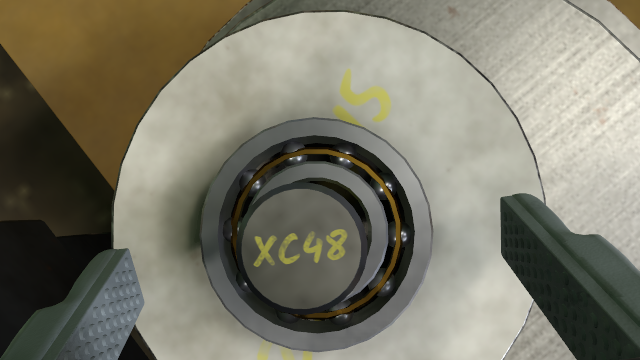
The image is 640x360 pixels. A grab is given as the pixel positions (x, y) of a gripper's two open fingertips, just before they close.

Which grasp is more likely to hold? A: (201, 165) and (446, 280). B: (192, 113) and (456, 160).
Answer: A

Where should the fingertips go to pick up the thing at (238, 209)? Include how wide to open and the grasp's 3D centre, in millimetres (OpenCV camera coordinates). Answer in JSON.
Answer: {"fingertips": [[217, 141], [419, 322]], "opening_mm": 90, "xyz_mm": [-1, 17, 178]}

